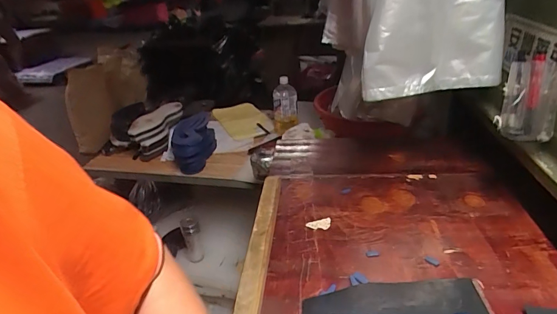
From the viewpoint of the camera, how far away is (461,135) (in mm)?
904

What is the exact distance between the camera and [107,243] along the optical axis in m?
0.264

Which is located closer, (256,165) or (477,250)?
(477,250)

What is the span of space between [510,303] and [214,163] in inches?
40.18

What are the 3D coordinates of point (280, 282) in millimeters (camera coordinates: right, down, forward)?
(3, 188, 543)

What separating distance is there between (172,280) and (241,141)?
111.4 cm

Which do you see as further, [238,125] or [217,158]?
[238,125]

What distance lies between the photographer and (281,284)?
539 mm

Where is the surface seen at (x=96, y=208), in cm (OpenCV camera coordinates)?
(-13.2, 3.7, 26.2)

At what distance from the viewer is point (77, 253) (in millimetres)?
239

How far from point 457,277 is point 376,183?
0.263 metres

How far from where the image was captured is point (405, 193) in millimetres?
720

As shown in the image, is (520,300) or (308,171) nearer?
(520,300)

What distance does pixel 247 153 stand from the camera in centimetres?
133.7

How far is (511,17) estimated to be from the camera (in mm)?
732

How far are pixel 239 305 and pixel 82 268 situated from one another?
28.0cm

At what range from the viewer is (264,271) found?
0.532 m

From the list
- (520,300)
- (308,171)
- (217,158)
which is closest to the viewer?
(520,300)

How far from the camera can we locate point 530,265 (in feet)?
1.754

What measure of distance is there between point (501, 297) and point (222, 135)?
1163mm

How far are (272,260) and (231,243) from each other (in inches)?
34.13

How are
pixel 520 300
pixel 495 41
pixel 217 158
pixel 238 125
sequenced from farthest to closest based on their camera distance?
pixel 238 125, pixel 217 158, pixel 495 41, pixel 520 300

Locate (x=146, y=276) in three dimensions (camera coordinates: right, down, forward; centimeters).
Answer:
(-11.3, 10.3, 30.9)
